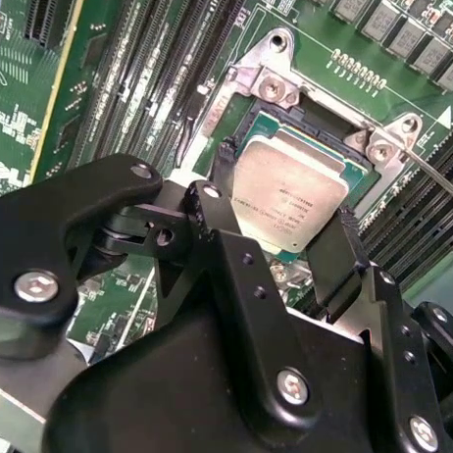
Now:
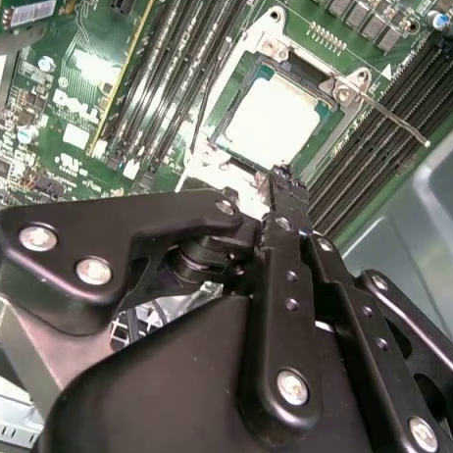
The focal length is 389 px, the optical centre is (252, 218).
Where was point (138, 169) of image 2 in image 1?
hidden
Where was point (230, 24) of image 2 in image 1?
[212, 54]
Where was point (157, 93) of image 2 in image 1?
hidden
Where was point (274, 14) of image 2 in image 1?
[276, 39]
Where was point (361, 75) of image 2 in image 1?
[407, 124]
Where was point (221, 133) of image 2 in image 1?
hidden
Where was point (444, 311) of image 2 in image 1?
out of view
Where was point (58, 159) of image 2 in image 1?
out of view
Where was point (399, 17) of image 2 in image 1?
out of view
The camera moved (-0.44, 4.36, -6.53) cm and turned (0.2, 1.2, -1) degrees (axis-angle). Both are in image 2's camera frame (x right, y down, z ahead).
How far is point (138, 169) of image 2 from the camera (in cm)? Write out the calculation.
In image 1: hidden, so can't triangulate
Depth: about 22.6 cm
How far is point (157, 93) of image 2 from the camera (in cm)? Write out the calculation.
In image 1: hidden, so can't triangulate
Depth: about 21.2 cm
